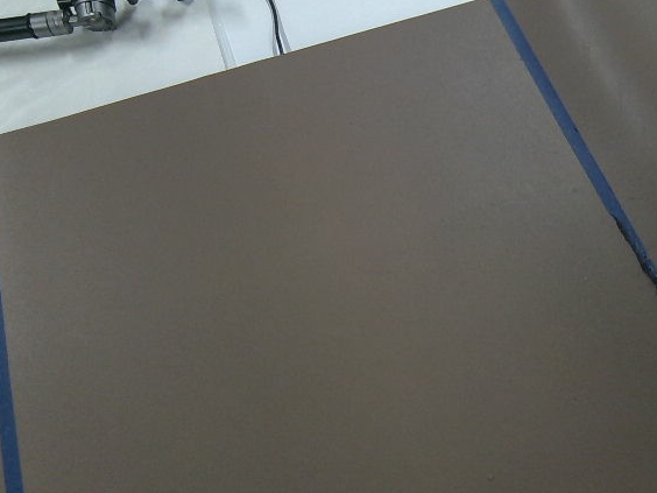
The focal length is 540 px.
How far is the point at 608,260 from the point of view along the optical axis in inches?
13.44

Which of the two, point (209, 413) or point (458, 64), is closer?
point (209, 413)

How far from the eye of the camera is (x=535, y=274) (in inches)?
13.42

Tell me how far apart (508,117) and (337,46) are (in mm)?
138

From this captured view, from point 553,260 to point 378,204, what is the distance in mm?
119

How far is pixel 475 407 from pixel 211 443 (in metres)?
0.156

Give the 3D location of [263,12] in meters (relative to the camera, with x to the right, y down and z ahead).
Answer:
(-0.066, -0.240, 0.564)

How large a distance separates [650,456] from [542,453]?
61 millimetres

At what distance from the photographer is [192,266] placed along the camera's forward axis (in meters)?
0.356

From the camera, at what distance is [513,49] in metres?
0.404

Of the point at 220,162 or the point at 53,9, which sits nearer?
the point at 220,162

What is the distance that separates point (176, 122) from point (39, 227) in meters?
0.117

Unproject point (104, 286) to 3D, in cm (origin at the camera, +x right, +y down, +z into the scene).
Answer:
(-14.5, 2.6, 35.4)

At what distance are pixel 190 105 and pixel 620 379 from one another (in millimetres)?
339

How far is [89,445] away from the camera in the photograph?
31.9cm

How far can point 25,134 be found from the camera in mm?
398

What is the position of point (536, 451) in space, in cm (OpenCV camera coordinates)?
(11.9, 11.7, 30.3)

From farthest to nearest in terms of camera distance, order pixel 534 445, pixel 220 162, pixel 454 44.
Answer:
pixel 454 44 → pixel 220 162 → pixel 534 445

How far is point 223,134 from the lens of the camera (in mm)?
390

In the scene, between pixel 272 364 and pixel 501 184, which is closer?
pixel 272 364

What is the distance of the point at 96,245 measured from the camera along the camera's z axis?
365 millimetres

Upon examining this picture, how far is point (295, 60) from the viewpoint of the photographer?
410 millimetres

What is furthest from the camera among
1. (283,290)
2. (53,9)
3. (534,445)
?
(53,9)
